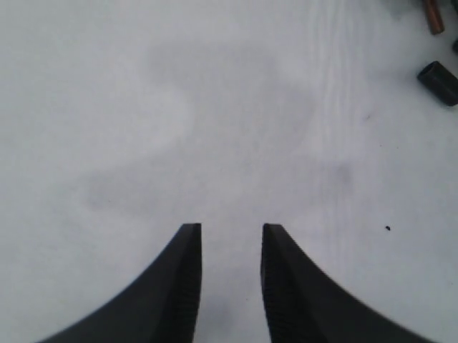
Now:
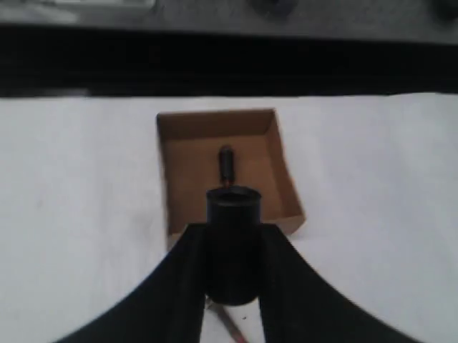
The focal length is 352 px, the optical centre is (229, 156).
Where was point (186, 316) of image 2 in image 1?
on the gripper
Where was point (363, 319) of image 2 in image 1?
on the gripper
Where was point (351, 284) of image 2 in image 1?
out of view
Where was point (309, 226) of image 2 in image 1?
out of view
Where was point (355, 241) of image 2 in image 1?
out of view
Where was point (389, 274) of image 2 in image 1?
out of view
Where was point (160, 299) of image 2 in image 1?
on the gripper
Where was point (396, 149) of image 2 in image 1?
out of view
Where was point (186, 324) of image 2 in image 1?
on the gripper
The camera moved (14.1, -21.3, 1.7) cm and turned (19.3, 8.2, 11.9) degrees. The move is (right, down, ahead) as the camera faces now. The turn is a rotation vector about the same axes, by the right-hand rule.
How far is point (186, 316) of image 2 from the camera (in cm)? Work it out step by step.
Match in image 1: it moves with the camera, so can't triangulate
Estimated depth ≈ 7.3 cm
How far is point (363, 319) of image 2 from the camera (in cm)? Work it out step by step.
Match in image 1: it moves with the camera, so can't triangulate
Estimated depth ≈ 6.6 cm
